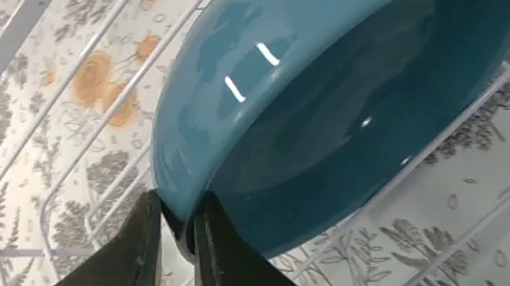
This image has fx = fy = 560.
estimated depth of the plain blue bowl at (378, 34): 0.173 meters
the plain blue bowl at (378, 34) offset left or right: right 0.061 meters
